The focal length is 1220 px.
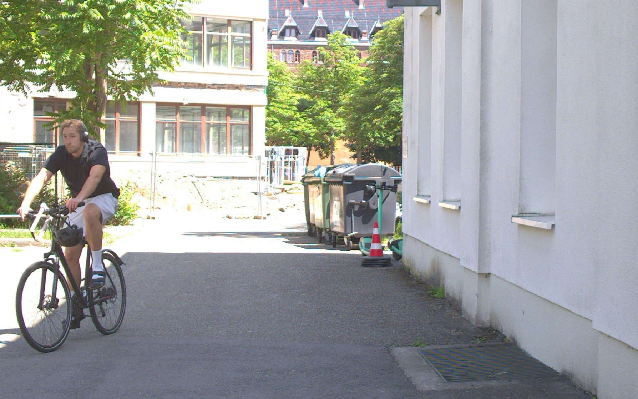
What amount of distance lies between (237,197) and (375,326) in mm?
36123

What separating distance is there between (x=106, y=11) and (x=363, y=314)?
1502 cm

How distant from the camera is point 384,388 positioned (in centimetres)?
809

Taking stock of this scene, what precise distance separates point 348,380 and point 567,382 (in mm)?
1483

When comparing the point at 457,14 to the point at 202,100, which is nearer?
the point at 457,14

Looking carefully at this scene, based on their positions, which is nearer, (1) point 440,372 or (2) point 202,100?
(1) point 440,372

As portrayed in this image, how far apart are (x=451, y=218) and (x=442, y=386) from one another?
526cm

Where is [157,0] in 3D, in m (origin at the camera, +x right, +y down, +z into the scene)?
(-3.63, -4.43, 27.38)

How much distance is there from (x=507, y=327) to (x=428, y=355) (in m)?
1.09

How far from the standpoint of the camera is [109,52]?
92.2 feet

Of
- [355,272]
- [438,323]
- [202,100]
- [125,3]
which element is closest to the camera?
[438,323]

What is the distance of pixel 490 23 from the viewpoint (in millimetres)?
10589

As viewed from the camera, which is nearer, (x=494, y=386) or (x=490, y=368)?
(x=494, y=386)

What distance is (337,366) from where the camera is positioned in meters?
8.97

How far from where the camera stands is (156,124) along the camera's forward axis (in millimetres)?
56999

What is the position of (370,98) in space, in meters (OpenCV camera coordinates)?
(2.94, -5.73, 69.61)

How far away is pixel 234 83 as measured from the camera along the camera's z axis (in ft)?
193

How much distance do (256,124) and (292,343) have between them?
50102mm

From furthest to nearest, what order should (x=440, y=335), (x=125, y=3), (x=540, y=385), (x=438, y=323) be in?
1. (x=125, y=3)
2. (x=438, y=323)
3. (x=440, y=335)
4. (x=540, y=385)

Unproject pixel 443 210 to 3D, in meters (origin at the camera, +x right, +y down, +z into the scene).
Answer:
(1.41, 0.12, 13.85)

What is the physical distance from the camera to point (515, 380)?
8.37m

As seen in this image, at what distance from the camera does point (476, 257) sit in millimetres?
11201

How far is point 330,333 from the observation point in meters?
10.6
